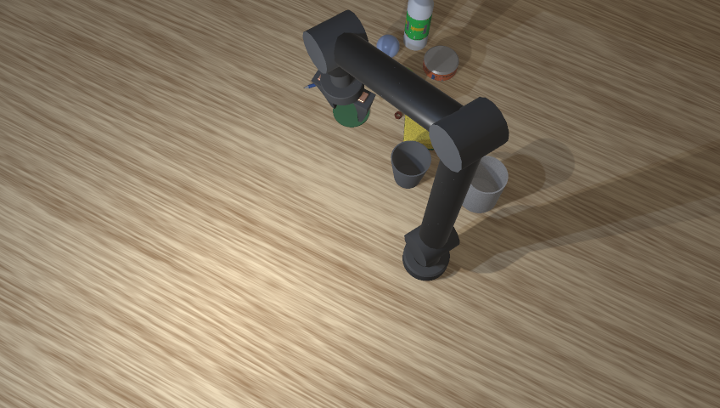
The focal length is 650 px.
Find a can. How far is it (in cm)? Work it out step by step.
Location: (441, 63)
Edges: (423, 63), (458, 63)
Apparent size = 458 - 423 = 35 px
Actual size ≈ 8.4 cm
Distance = focal length × actual size / apparent size = 650 × 8.4 / 35 = 156.0 cm
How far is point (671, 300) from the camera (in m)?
1.389
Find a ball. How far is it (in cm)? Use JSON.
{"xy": [388, 45], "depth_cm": 157.0}
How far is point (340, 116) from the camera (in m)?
1.547
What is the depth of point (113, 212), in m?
1.443
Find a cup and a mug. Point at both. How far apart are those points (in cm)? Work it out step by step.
Cup: pixel (409, 163), depth ≈ 149.4 cm
Mug: pixel (486, 182), depth ≈ 148.6 cm
Difference in the image plane ≈ 18.0 cm
Depth difference = 149.4 - 148.6 = 0.8 cm
Distance = √(difference in the image plane² + depth difference²) = √(18.0² + 0.8²) = 18.0 cm
